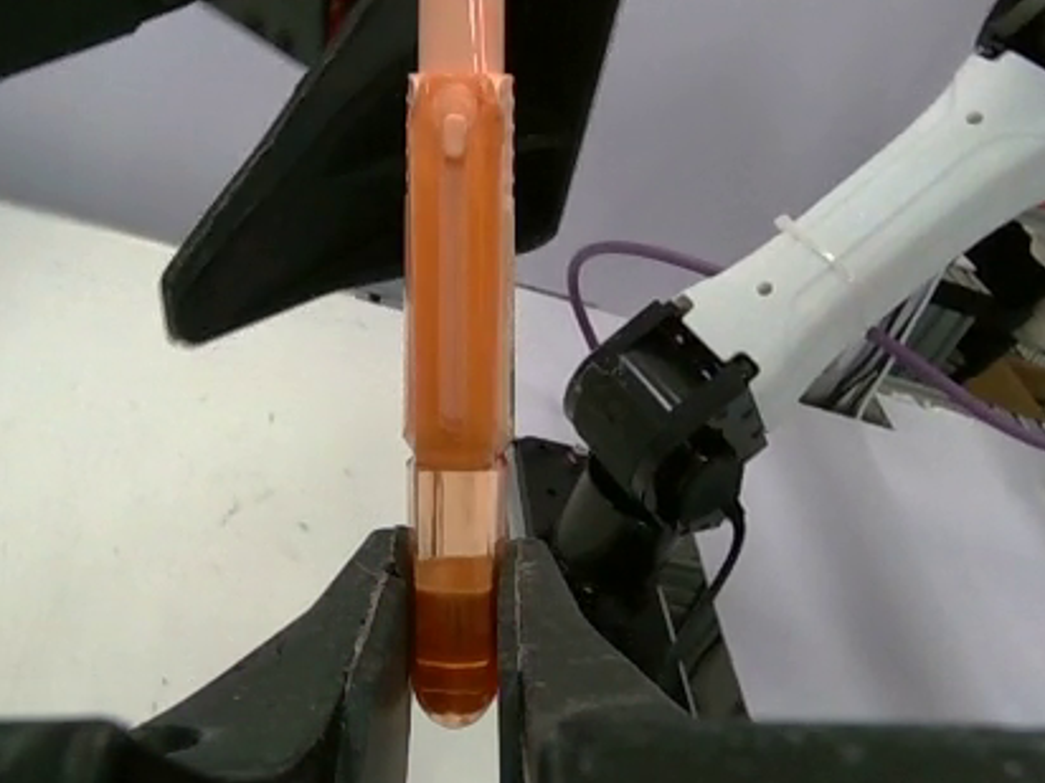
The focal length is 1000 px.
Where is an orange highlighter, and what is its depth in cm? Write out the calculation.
Pixel: (457, 211)
Edge pixels: (407, 278), (511, 278)
Size in pixels = 511 - 407 = 104 px
Physical size ≈ 1.2 cm
Depth = focal length · physical size / size in pixels = 1000 · 1.2 / 104 = 11.5 cm
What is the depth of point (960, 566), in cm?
69.6
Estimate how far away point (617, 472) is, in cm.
46.0
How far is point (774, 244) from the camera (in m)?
0.453
